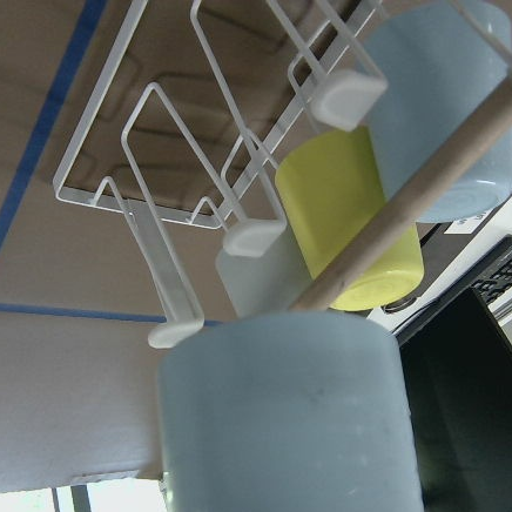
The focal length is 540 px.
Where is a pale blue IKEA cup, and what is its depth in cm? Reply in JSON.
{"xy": [289, 452], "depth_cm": 10.8}
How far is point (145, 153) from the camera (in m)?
0.365
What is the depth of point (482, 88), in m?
0.233
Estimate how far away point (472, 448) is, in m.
0.626
